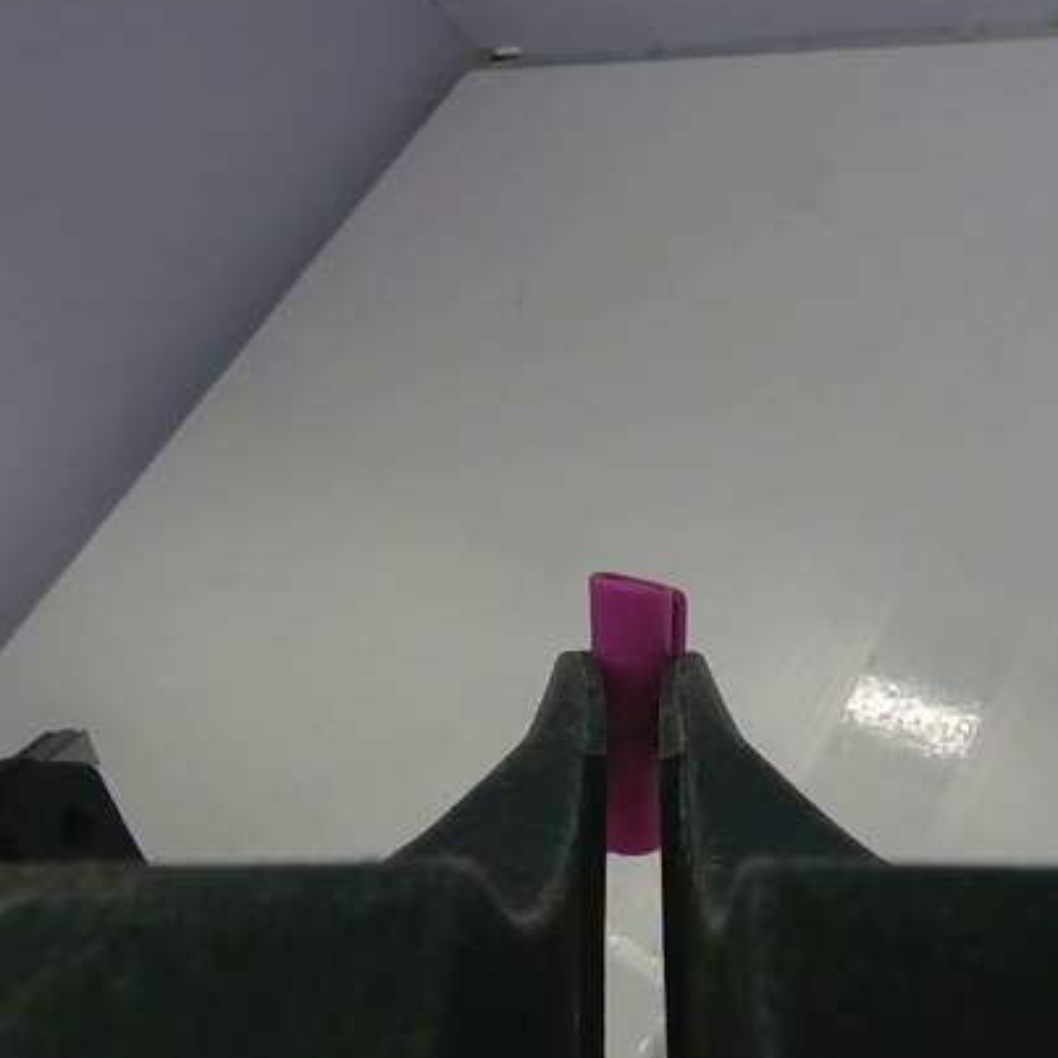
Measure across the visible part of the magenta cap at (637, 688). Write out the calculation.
Physical size ≈ 3.6 cm
Edges: (637, 578), (637, 854)
Size in pixels = 854 - 578 = 276 px
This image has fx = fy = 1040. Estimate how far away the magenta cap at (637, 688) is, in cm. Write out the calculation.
Distance = focal length · physical size / size in pixels = 1040 · 3.6 / 276 = 13.6 cm
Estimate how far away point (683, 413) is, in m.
0.498
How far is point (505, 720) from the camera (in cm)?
44.6
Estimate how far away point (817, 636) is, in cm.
40.1
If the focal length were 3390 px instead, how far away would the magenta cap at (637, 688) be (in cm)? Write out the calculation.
Distance = focal length · physical size / size in pixels = 3390 · 3.6 / 276 = 44.2 cm
